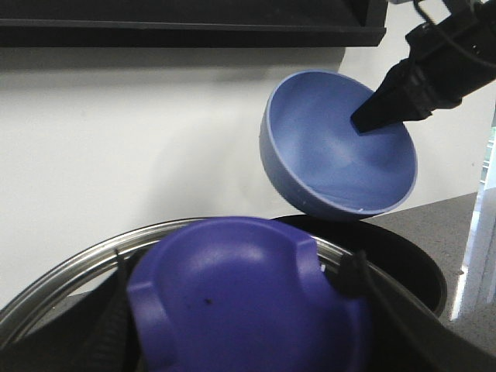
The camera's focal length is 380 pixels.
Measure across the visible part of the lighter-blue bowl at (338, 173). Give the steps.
Real size ≈ 13.8 cm
Opposite edges: (275, 89), (390, 209)
Size in pixels = √((390 − 275)² + (209 − 89)²) = 166 px
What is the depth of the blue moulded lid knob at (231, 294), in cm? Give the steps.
Real size ≈ 4.9 cm
Opposite edges: (128, 294), (339, 294)
Size in pixels = 339 − 128 = 211 px
Depth = focal length × real size ÷ size in pixels = 380 × 4.9 ÷ 211 = 8.8 cm
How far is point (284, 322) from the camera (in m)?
0.093
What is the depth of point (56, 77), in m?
0.415
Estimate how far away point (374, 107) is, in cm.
36.0
